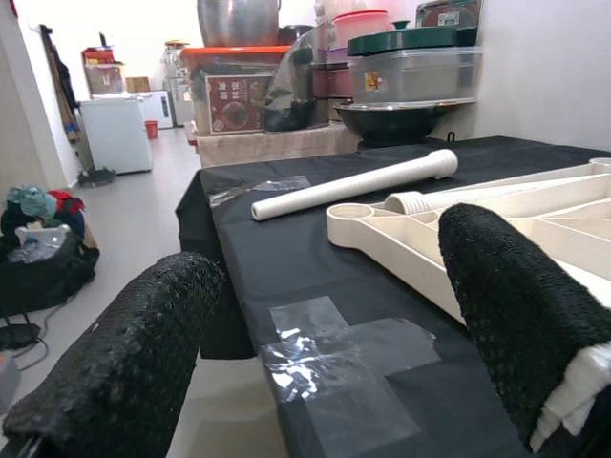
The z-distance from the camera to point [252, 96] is 134.2 centimetres.
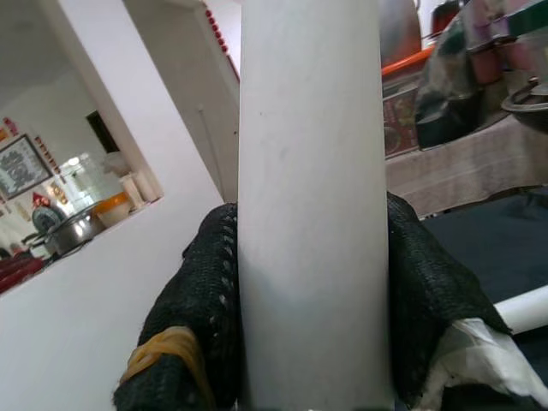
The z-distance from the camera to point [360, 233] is 6.4 centimetres.
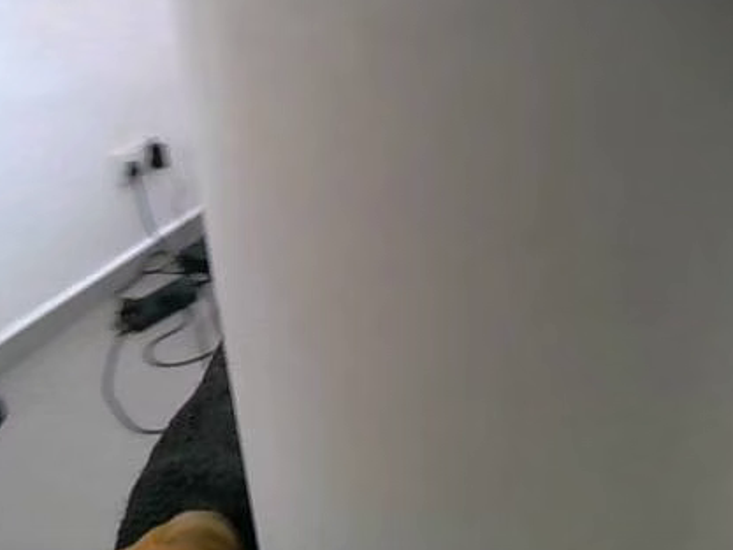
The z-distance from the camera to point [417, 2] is 4.4 centimetres.
